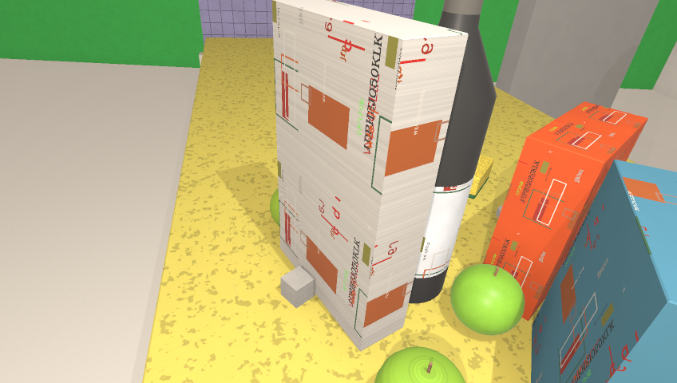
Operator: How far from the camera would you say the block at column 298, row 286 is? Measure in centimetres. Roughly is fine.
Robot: 41
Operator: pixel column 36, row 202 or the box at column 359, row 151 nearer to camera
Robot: box at column 359, row 151
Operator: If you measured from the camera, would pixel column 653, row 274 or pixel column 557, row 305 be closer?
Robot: pixel column 653, row 274
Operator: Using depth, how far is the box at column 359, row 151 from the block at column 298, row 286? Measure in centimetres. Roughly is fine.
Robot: 19
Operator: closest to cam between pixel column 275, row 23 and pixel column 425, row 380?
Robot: pixel column 425, row 380
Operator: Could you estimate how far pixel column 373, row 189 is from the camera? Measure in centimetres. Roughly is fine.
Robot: 29
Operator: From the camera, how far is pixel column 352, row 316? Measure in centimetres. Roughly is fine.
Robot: 37
